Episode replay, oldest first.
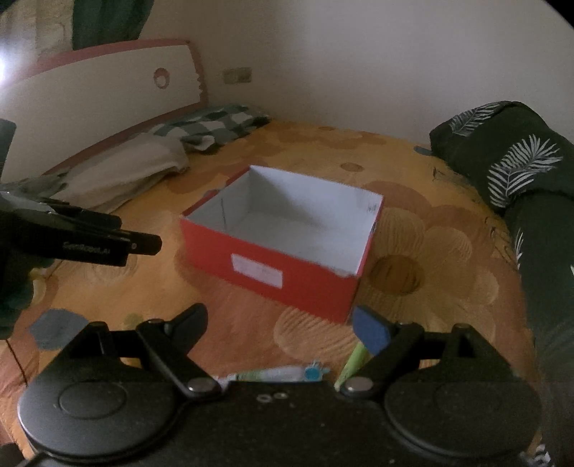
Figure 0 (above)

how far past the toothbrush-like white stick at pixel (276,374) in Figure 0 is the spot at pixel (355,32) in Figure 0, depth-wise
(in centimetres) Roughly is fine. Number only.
61
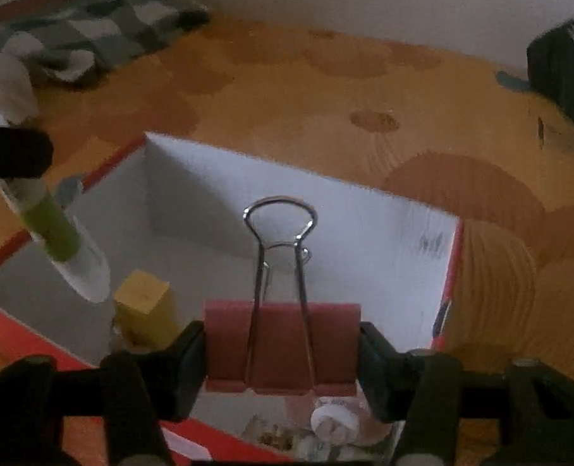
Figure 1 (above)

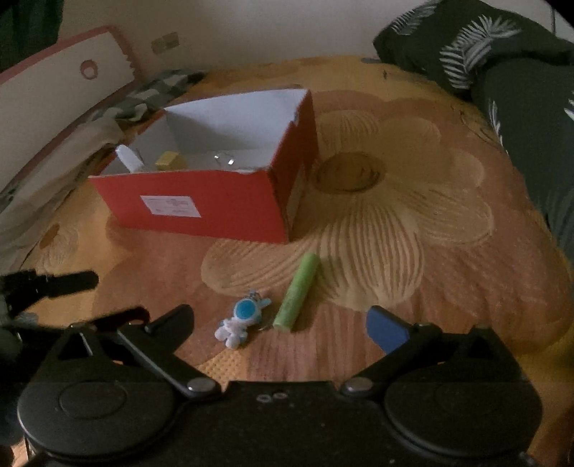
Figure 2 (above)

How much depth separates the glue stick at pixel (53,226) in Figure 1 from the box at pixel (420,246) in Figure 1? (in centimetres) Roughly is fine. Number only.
17
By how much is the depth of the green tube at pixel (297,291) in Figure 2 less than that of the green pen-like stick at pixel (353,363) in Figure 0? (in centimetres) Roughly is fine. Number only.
6
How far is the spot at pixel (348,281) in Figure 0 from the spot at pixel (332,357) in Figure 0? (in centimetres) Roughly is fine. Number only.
11
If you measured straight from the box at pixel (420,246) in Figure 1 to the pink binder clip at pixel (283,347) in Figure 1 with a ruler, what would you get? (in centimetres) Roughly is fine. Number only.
25
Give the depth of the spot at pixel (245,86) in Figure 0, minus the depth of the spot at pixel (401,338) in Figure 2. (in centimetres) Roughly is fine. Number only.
117
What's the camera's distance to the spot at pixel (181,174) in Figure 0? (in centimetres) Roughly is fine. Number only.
77
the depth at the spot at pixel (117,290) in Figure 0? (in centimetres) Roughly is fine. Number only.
40
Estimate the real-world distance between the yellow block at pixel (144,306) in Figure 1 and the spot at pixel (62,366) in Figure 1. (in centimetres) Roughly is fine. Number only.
8
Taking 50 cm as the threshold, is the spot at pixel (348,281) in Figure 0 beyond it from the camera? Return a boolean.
false
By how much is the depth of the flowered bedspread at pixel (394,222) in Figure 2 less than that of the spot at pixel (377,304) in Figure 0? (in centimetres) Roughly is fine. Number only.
10
